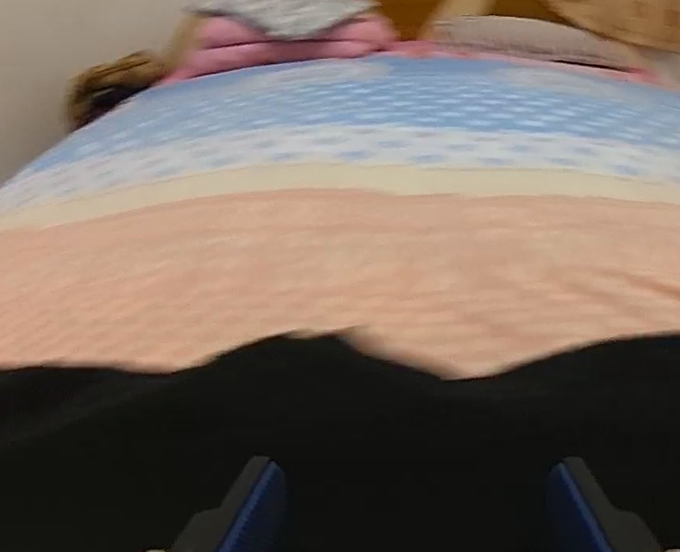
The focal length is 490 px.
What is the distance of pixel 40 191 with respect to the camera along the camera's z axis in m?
0.572

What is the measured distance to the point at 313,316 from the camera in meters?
0.273

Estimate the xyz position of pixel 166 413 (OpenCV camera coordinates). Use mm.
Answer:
(-72, 53, 183)

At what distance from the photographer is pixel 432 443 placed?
6.60 inches

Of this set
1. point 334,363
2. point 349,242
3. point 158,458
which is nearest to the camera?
point 158,458

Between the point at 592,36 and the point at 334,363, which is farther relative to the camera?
the point at 592,36

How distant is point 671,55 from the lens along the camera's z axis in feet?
4.780

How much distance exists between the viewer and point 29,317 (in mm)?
306

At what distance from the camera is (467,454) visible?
16.2 centimetres

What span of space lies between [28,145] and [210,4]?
0.876 m

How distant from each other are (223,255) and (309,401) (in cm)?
18.6

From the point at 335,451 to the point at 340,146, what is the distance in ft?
1.373

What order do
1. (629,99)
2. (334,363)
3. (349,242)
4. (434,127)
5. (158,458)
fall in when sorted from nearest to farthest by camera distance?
(158,458), (334,363), (349,242), (434,127), (629,99)

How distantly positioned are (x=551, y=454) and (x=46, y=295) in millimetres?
357

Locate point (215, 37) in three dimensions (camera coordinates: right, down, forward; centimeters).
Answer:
(-37.5, -69.0, 125.4)

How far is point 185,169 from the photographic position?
1.722 ft

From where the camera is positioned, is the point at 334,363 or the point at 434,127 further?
the point at 434,127

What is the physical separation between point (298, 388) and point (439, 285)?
128 millimetres

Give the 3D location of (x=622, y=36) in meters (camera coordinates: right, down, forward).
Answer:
(1.001, -0.947, 1.442)

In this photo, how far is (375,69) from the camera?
104.5 cm

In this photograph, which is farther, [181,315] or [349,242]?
[349,242]

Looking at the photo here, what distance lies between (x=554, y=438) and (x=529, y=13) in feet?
5.785

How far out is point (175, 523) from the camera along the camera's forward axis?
0.142 meters
